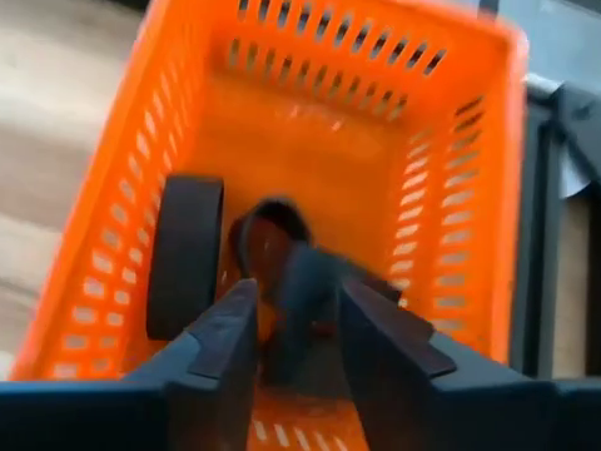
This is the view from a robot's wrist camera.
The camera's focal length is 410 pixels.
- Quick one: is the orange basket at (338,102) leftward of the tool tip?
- no
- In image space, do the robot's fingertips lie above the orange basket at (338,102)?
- No.
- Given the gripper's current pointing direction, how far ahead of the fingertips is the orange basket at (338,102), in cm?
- To be level with the orange basket at (338,102), the gripper must still advance 8.2 cm.
